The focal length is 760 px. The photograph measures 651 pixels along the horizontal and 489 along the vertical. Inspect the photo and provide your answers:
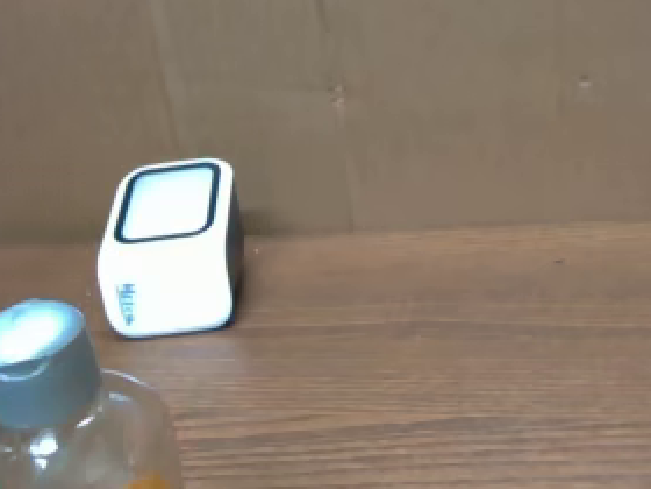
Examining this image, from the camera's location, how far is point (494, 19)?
1.826 feet

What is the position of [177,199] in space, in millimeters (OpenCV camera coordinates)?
(-106, -33, 559)

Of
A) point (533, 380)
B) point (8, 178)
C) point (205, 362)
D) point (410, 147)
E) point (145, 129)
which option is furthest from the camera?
point (8, 178)

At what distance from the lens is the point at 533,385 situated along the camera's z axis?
0.419 meters

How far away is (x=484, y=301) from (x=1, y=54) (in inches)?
18.55

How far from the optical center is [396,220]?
0.646 m

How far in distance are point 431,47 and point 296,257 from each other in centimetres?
19.8

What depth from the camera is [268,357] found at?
1.607 ft

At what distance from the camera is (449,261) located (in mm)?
580

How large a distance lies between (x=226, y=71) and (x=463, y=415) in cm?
36.0

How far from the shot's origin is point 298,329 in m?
0.519

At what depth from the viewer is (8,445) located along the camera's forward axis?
22.3 cm

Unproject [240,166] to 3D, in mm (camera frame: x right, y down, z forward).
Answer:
(-72, -67, 663)

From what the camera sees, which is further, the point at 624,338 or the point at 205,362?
the point at 205,362

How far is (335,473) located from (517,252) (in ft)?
0.876

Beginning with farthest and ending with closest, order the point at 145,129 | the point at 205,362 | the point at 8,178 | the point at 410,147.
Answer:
the point at 8,178 → the point at 145,129 → the point at 410,147 → the point at 205,362

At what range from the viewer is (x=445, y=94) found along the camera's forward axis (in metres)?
0.589

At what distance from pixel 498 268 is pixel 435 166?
0.360 feet

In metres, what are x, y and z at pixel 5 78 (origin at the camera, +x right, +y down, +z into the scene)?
(-0.281, -0.147, 0.688)

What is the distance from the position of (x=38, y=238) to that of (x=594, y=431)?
22.57 inches

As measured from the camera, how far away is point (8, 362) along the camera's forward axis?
20.7 cm

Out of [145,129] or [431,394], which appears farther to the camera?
[145,129]

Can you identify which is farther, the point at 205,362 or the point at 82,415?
the point at 205,362
